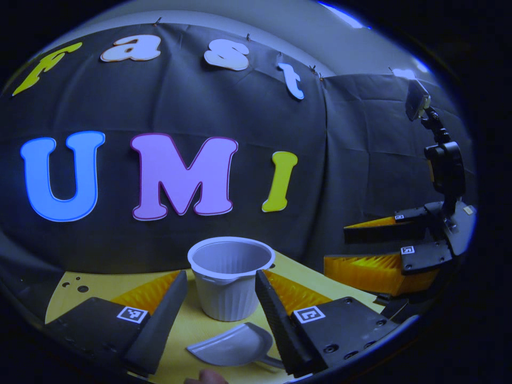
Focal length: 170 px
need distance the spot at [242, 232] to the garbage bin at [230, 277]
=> 40.1 cm
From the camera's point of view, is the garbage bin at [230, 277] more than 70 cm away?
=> Nope
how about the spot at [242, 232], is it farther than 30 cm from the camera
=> Yep
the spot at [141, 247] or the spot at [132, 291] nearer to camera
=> The spot at [132, 291]
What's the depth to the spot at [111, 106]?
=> 29.5 cm
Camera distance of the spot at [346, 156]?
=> 99.9 cm
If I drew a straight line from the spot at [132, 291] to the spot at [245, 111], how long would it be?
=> 66.1 cm
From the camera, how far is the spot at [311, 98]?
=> 81.2 cm
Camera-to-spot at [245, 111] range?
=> 57.8 cm
